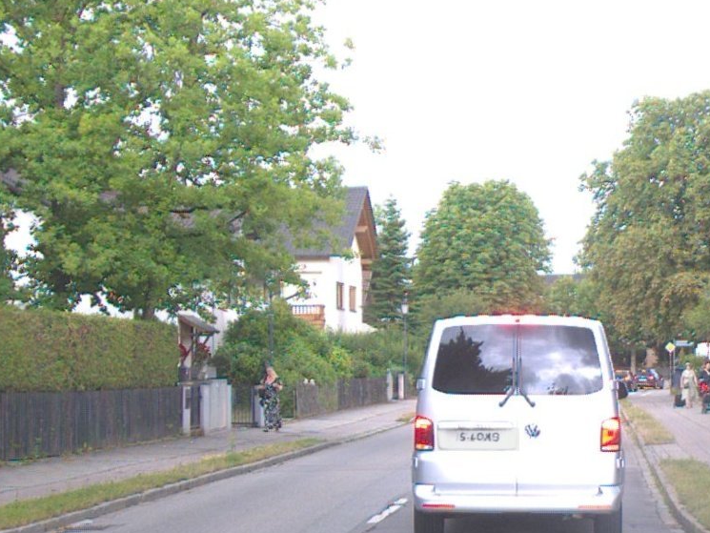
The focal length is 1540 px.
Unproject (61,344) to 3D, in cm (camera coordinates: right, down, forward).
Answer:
(-482, 125, 2613)

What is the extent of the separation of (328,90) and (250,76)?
366 centimetres

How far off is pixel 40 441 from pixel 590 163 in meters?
46.7

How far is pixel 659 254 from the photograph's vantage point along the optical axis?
60.9m

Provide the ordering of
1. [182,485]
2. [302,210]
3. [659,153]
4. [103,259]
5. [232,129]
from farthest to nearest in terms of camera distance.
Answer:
[659,153]
[302,210]
[232,129]
[103,259]
[182,485]

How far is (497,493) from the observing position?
12.6 m

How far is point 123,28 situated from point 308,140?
4158 millimetres

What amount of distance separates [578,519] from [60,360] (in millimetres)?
15108

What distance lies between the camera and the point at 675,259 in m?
64.7

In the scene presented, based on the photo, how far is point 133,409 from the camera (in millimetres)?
30211

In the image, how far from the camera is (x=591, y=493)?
12528 mm

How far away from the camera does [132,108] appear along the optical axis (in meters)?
31.3

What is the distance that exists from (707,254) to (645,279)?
3.01 meters

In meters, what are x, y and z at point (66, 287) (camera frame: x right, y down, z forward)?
(-6.13, 0.45, 33.81)

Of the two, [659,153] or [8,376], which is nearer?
[8,376]

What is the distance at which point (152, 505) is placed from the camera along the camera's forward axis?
1866 centimetres

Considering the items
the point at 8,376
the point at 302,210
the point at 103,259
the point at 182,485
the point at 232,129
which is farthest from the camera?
the point at 302,210

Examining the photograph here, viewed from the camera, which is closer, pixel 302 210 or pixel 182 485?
pixel 182 485

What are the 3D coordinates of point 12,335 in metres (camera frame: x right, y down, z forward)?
(-5.18, 1.02, 24.19)

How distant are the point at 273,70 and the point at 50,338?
8.26m

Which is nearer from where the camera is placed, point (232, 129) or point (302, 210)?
point (232, 129)

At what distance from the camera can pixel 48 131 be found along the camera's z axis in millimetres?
31408

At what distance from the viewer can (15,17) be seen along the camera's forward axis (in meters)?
33.2
